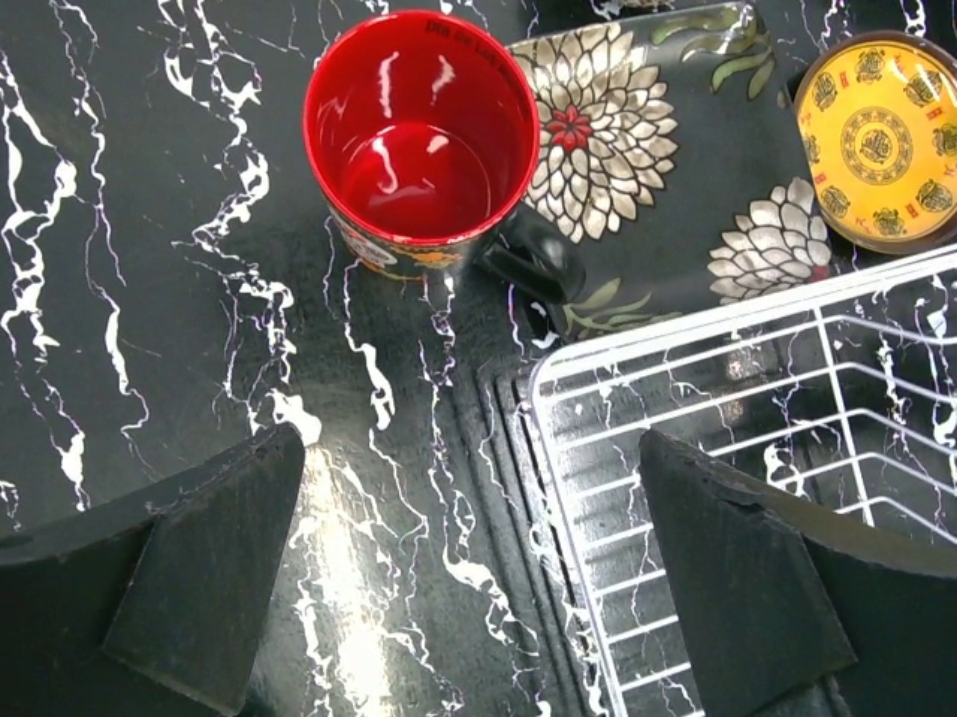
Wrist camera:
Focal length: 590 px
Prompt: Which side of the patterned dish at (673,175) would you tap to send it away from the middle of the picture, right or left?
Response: left

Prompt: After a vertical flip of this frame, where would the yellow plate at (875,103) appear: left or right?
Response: right

